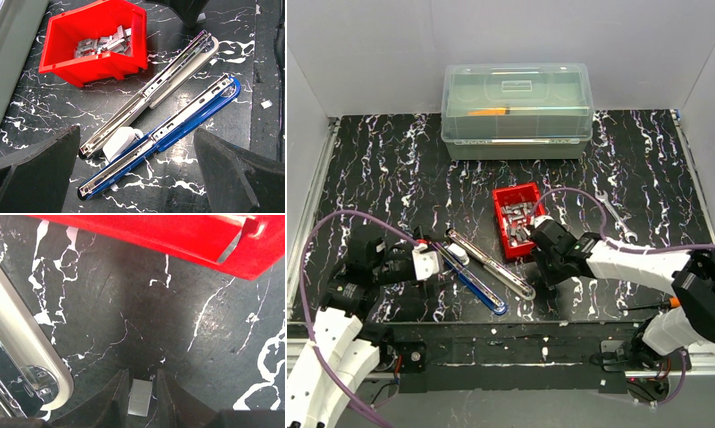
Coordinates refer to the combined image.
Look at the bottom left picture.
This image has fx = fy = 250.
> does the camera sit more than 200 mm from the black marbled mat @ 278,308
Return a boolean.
False
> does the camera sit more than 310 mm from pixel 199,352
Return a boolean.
False
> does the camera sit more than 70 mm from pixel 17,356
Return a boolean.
True
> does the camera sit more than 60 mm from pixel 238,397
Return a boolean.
True
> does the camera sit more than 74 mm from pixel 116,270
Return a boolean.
True
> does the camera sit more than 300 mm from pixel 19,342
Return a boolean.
False
